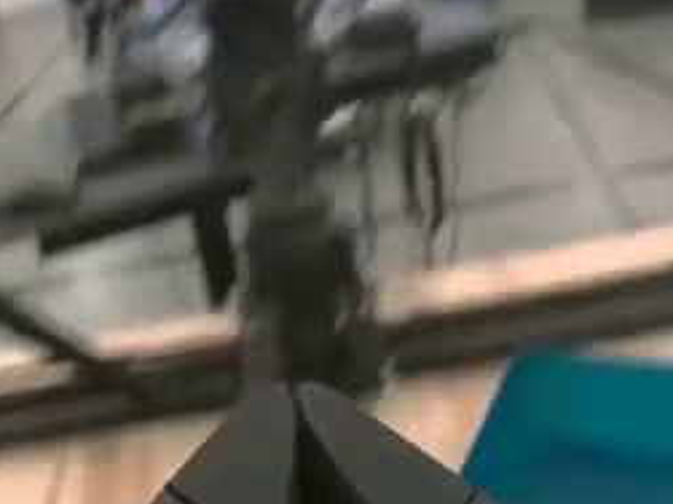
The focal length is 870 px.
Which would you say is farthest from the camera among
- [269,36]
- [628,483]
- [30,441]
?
[30,441]

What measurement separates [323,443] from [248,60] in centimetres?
44.9

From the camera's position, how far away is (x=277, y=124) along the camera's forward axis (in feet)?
1.70

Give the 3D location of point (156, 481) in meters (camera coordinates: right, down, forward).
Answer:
(-0.137, 0.174, 0.646)

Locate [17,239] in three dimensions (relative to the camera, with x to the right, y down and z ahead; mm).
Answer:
(-383, -15, 1001)

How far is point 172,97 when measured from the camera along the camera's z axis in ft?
1.76

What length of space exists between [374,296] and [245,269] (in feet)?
0.43

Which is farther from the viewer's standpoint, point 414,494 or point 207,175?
point 207,175

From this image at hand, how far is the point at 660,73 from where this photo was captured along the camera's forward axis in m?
4.09

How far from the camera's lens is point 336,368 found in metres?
0.71

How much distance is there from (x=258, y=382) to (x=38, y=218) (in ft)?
1.45

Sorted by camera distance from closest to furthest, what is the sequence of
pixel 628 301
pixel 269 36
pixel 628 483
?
pixel 269 36 < pixel 628 483 < pixel 628 301

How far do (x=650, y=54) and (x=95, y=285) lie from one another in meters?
2.99

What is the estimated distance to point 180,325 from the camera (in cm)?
84.8

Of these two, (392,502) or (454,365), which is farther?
(454,365)

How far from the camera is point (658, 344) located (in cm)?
71.9

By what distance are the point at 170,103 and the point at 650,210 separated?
2.60 metres

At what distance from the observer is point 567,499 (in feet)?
1.89

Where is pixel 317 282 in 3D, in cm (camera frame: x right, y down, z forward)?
(-1.7, 2.4, 69.0)

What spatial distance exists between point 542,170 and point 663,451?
2783 mm

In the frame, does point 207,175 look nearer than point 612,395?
No

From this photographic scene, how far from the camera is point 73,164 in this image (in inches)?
44.12

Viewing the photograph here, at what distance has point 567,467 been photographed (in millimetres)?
603
